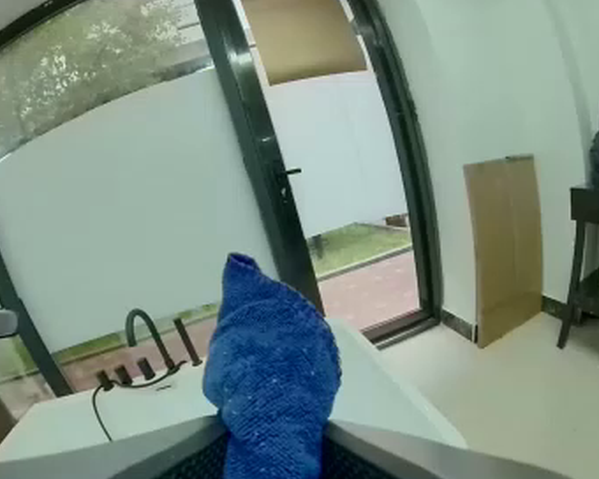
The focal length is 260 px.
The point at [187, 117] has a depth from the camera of 49 inches.
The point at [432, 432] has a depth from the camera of 16 inches.
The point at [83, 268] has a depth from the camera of 46 inches.
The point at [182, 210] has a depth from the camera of 50 inches.
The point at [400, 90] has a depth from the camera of 54 inches.
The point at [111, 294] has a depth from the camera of 48 inches.
